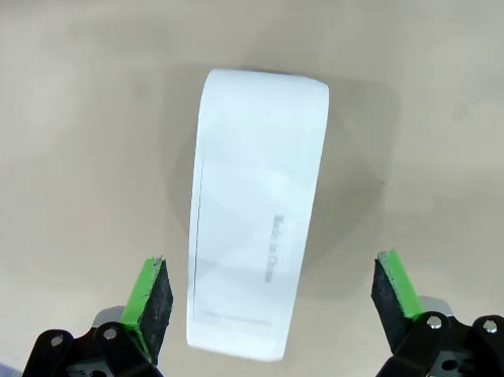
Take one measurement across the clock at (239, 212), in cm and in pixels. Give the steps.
Actual size ≈ 4.5 cm
Edges: (191, 206), (309, 222)
Size in pixels = √((309 - 191)² + (222 - 206)²) = 119 px
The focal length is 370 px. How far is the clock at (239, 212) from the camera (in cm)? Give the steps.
Depth = focal length × actual size / size in pixels = 370 × 4.5 / 119 = 14.0 cm
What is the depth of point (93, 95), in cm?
19.5
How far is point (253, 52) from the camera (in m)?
0.188
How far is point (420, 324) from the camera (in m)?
0.093
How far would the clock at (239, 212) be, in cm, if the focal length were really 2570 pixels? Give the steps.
Depth = focal length × actual size / size in pixels = 2570 × 4.5 / 119 = 97.2 cm
